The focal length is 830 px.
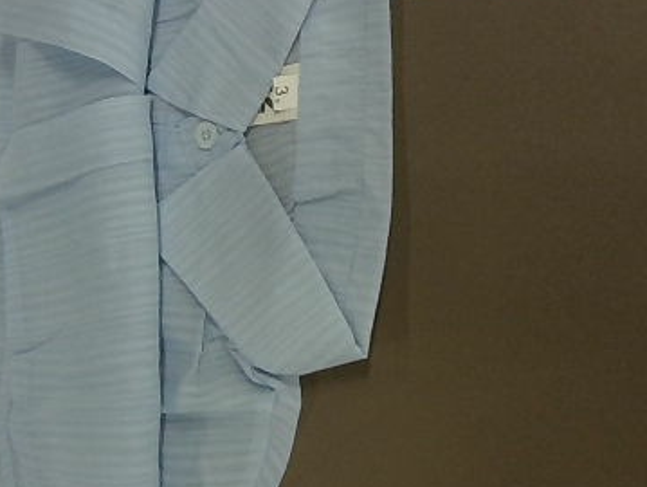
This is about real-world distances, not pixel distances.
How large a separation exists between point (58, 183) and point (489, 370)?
21.1 cm

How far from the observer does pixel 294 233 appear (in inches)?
13.59

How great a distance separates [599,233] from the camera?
308 millimetres

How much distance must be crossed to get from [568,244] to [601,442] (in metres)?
0.070

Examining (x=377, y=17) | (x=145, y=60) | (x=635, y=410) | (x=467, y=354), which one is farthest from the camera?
(x=145, y=60)

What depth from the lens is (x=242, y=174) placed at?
357mm

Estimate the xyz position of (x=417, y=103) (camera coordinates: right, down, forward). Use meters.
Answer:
(0.038, -0.056, 0.336)

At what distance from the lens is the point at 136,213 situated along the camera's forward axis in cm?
36.8

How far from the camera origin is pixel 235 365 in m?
0.350

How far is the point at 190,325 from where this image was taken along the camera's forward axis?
0.360 metres

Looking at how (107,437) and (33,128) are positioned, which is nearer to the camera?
(107,437)

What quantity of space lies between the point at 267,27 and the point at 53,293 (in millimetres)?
156

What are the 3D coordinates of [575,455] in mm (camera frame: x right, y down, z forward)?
(88, 74, 302)

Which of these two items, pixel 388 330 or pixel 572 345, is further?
pixel 388 330

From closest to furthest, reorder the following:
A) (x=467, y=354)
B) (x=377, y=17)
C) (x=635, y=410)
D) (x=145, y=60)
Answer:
1. (x=635, y=410)
2. (x=467, y=354)
3. (x=377, y=17)
4. (x=145, y=60)

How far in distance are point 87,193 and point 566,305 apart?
21.2 cm

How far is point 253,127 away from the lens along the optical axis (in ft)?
1.182

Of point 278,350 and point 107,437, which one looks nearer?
point 278,350

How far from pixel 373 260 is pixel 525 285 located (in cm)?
5.8

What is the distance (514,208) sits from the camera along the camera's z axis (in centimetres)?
31.9

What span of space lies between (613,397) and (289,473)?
5.00 inches

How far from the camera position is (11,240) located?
393mm

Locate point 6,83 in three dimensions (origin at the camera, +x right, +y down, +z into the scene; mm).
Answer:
(-160, -80, 408)
